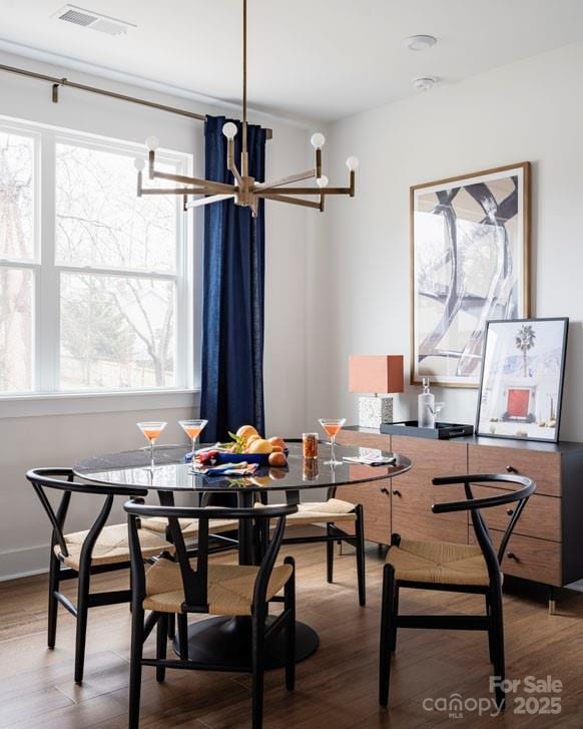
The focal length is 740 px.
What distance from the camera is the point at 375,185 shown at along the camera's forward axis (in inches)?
192

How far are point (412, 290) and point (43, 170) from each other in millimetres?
2264

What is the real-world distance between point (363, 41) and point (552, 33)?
3.08ft

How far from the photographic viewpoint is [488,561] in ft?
8.20

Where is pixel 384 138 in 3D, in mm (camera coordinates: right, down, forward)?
(603, -1466, 4824)

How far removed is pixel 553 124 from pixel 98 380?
114 inches

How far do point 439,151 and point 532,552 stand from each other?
94.0 inches

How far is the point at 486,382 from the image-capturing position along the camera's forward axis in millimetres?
4102

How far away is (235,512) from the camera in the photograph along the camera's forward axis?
7.16 ft

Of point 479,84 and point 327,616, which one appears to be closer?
point 327,616

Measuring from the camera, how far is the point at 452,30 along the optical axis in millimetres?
3674

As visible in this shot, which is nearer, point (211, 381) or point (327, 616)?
point (327, 616)

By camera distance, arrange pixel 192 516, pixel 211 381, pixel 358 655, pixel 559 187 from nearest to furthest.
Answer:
pixel 192 516
pixel 358 655
pixel 559 187
pixel 211 381

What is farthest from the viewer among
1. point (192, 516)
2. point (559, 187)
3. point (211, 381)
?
point (211, 381)

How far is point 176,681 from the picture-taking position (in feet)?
8.90

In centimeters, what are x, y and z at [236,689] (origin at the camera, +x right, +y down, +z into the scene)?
(-19, 116, 264)

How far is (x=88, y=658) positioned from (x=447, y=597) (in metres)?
1.71

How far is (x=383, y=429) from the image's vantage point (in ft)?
13.9

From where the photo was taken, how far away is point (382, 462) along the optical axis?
2938 millimetres

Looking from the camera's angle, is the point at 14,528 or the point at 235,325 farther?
the point at 235,325

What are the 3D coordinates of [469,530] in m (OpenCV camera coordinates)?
(0.90, 0.84, 3.74)

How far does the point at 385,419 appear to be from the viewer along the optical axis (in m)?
4.48

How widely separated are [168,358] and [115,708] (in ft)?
8.18
